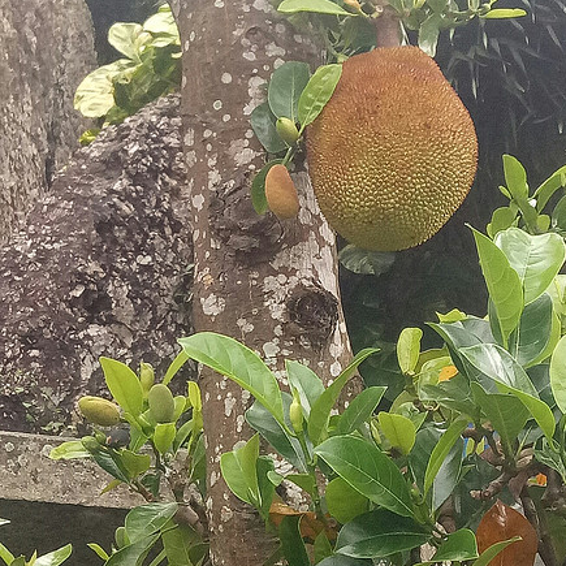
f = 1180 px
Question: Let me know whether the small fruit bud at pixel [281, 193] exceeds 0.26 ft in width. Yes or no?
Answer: no

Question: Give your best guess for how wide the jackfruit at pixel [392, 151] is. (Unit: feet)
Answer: 0.8

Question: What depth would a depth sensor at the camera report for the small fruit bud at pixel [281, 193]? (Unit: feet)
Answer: 5.8

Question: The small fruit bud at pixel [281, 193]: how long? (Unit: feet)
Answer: 0.3

